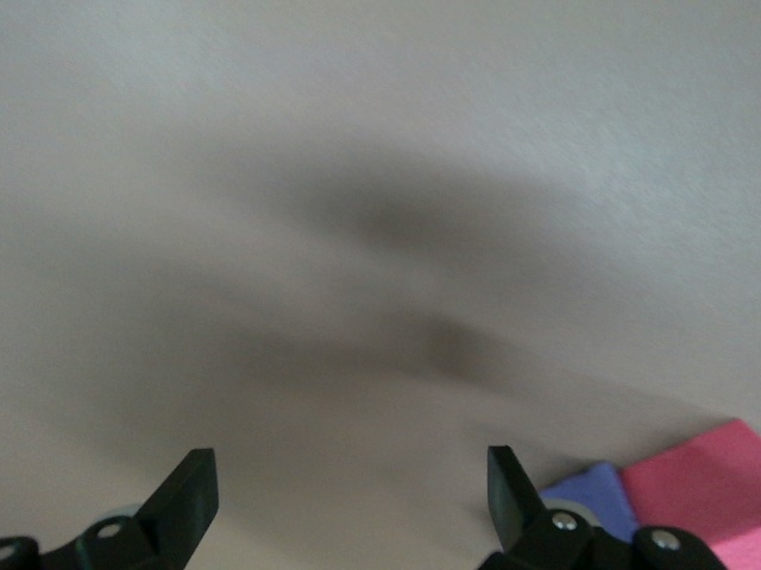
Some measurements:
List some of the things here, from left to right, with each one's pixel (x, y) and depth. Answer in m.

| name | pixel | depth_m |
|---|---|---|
| blue block | [599, 488] | 0.213 |
| pink block | [708, 486] | 0.188 |

